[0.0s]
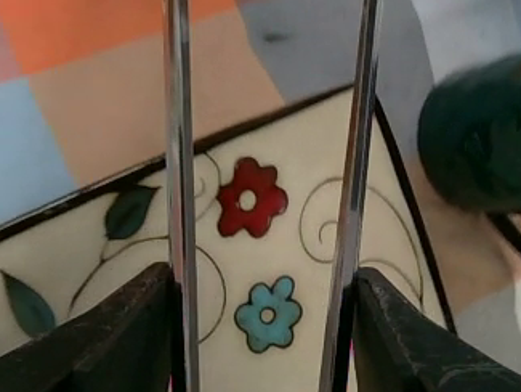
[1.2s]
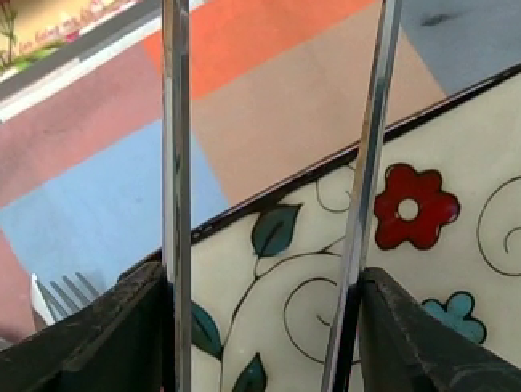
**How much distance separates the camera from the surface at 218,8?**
0.279 m

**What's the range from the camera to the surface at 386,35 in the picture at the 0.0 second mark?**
0.340 m

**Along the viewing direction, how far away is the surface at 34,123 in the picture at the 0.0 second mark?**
0.266 m

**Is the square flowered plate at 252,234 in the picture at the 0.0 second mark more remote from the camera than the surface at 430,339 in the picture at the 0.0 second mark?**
yes

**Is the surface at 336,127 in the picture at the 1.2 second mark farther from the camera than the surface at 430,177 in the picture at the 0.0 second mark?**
no

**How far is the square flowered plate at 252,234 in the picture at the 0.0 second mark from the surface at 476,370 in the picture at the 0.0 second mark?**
0.221 m

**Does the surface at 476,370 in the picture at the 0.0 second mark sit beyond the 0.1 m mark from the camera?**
no

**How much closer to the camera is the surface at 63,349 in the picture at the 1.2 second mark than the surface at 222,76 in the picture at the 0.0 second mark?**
0.208 m

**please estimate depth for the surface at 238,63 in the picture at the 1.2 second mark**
0.280 m

